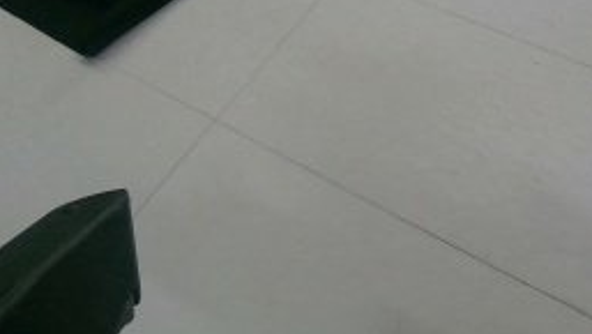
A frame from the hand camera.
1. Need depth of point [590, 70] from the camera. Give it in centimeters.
18.8 centimeters
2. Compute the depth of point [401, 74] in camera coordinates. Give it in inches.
7.7 inches
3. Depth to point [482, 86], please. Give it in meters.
0.190 meters
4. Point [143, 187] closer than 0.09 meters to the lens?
nope
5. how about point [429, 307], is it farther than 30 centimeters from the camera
nope
